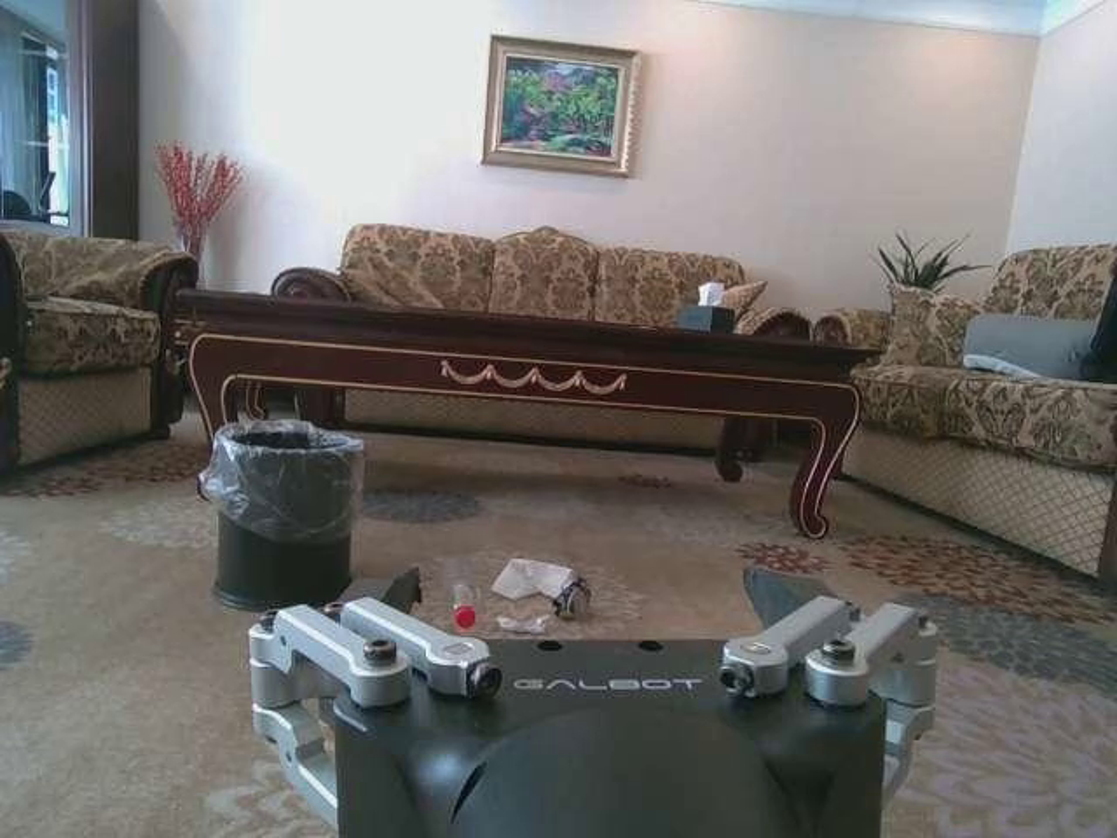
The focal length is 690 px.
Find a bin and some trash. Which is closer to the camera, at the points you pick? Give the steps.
Bin: pixel (281, 512), depth ≈ 104.9 cm
Trash: pixel (529, 576), depth ≈ 122.6 cm
Depths: 104.9 < 122.6
Closer to the camera: bin
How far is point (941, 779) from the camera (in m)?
0.77
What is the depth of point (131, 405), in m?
2.11
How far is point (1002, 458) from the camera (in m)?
1.74
